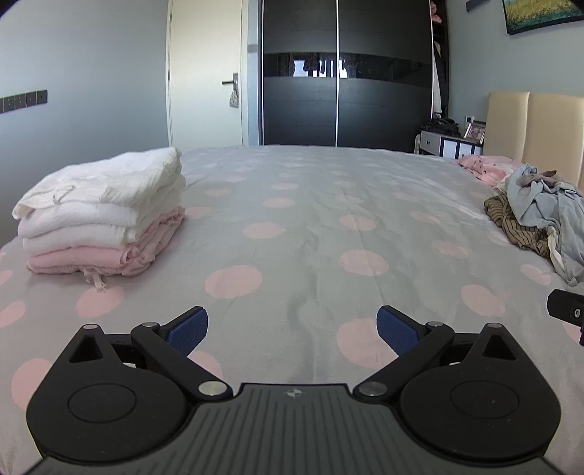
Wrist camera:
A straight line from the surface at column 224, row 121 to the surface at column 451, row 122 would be 7 feet long.
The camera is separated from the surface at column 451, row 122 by 6 feet.
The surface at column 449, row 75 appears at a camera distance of 6 feet.
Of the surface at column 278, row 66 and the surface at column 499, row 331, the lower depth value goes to the surface at column 499, row 331.
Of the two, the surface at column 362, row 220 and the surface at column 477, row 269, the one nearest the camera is the surface at column 477, row 269.
